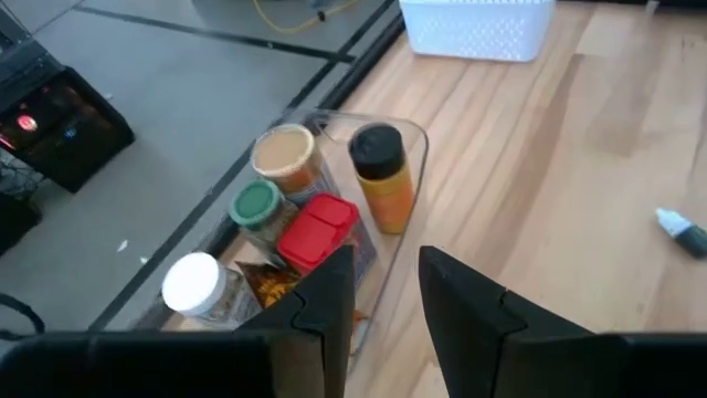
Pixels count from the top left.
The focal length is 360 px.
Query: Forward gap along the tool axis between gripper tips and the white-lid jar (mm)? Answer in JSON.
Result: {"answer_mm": 119}
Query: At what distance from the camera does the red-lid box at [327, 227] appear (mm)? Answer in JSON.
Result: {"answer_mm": 289}
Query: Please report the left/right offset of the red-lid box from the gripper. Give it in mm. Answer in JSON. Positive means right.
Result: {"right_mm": -34}
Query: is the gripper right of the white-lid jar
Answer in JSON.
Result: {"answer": true}
